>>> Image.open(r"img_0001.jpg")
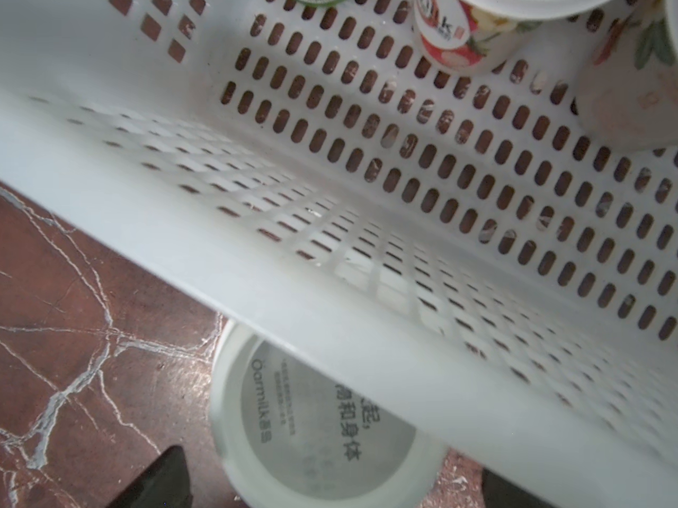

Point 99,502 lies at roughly 17.9 cm from the camera.
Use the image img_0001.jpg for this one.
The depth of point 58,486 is 18.0 cm.
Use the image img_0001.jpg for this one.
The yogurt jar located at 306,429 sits 10.5 cm from the camera.
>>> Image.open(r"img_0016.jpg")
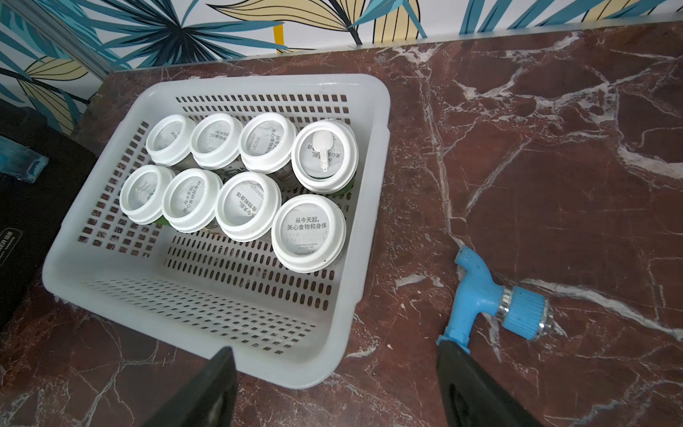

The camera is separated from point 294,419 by 25.6 cm.
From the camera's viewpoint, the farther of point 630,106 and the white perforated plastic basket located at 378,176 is point 630,106.
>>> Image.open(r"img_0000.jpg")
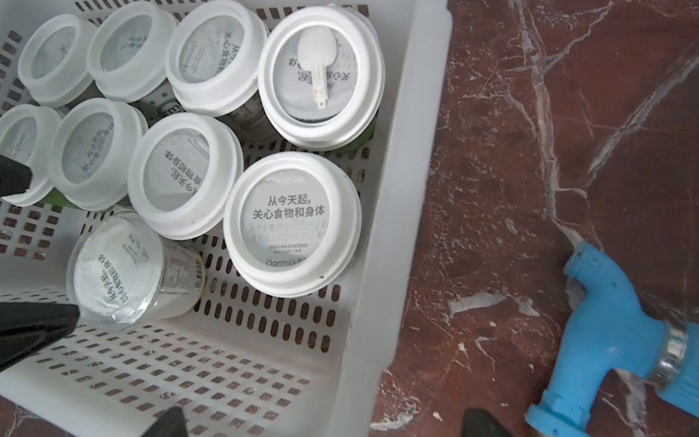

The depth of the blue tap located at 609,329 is 18.8 cm.
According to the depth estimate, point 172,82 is 21.8 cm from the camera.
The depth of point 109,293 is 21.7 cm.
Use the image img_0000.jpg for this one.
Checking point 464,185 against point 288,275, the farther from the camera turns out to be point 464,185.
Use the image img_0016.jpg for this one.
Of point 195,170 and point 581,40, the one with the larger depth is point 581,40.
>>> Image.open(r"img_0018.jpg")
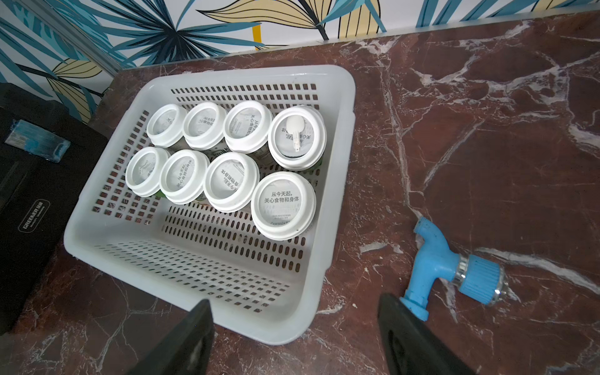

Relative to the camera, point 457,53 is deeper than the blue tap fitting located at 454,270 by 11.2 cm.
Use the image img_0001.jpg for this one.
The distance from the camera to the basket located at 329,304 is 6.6 cm.
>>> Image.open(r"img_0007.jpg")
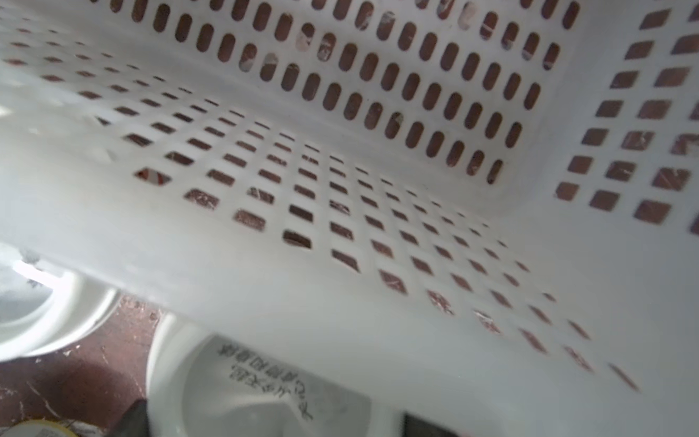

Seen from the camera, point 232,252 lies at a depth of 5.6 cm.
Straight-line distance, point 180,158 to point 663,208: 14.3 cm.
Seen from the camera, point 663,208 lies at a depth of 12.9 cm.
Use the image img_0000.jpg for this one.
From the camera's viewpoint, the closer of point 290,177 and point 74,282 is point 290,177.
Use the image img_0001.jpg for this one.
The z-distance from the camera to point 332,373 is 6.5 cm.
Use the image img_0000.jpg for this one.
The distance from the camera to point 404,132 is 15.2 cm.
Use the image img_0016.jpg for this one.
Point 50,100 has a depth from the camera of 54.8 cm.
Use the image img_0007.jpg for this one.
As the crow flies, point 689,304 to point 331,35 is 13.5 cm.
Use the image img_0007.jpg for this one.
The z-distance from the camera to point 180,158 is 7.9 cm.
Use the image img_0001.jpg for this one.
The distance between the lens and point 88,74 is 11.3 cm.
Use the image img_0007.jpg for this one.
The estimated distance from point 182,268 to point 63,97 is 5.7 cm.
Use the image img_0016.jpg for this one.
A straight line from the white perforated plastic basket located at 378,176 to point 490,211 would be 15.6 cm long.
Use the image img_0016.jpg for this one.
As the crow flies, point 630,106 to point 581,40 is 10.8 cm.
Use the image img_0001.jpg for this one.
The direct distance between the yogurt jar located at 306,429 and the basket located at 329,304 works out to 5.6 cm.
